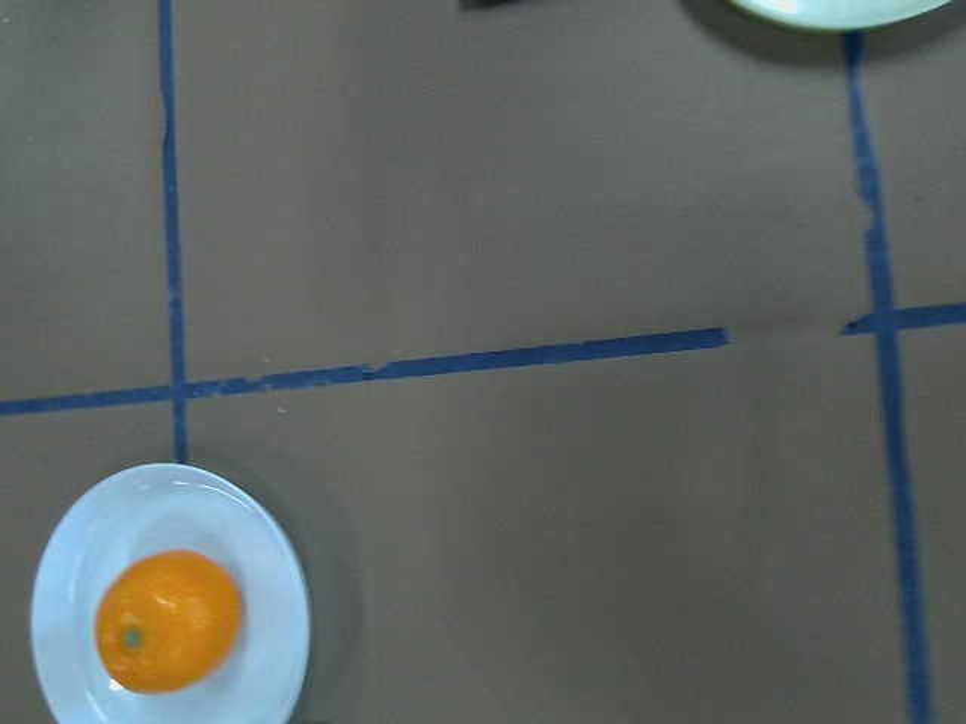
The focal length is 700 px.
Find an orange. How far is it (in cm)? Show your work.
Pixel: (169, 617)
Edges: (121, 575), (215, 669)
Size in pixels = sqrt((215 - 121)^2 + (669 - 575)^2) = 133 px
Real size: about 7.3 cm
Distance = focal length * real size / size in pixels = 700 * 7.3 / 133 = 38.4 cm
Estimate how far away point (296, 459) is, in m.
0.412
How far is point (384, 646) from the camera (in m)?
0.390
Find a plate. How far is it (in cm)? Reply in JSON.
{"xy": [148, 509], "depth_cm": 43.0}
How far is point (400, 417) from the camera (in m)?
0.397
